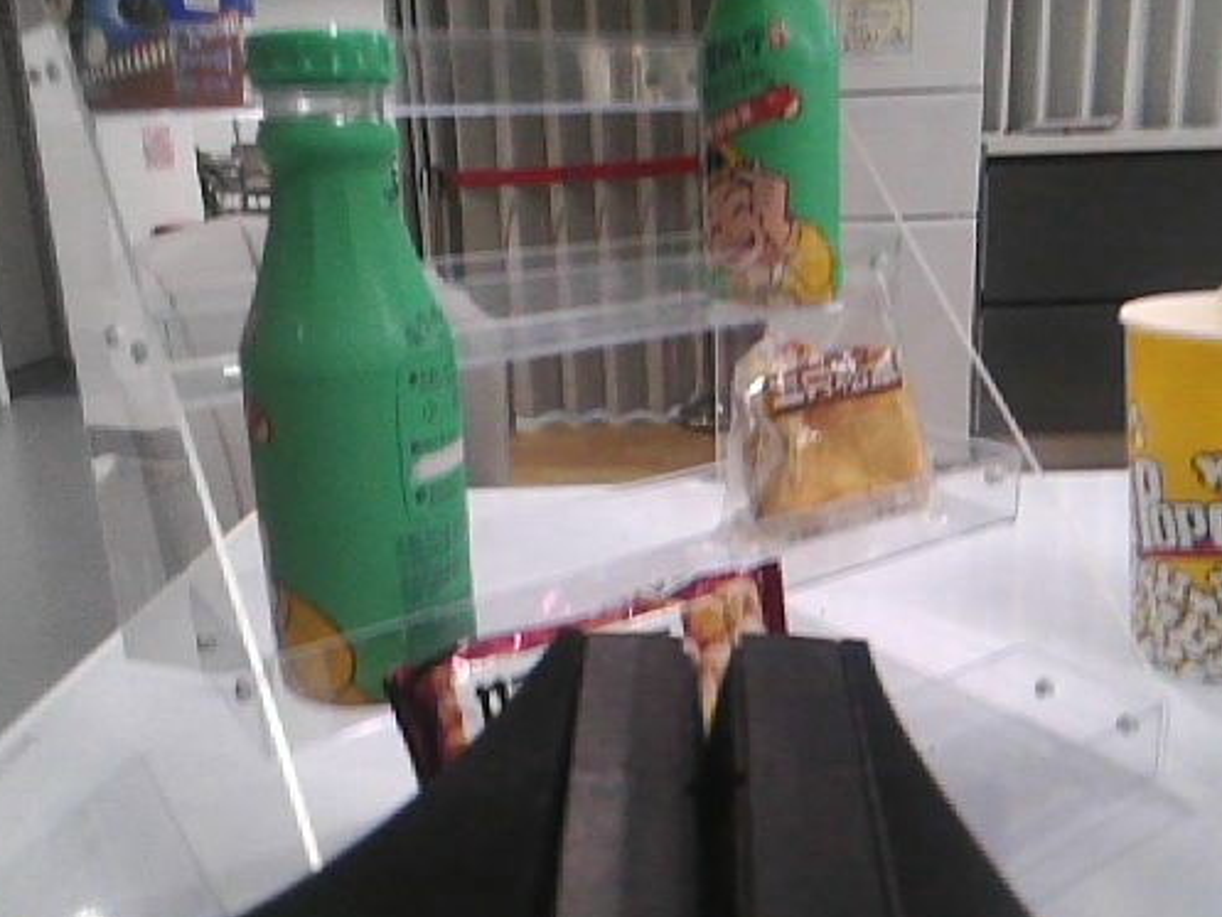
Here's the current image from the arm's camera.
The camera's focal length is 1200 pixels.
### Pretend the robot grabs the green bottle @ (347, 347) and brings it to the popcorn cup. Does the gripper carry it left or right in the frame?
right

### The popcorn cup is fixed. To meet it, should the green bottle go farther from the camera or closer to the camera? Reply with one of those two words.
farther

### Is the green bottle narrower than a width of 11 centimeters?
Yes.

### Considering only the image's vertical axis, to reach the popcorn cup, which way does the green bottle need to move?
down

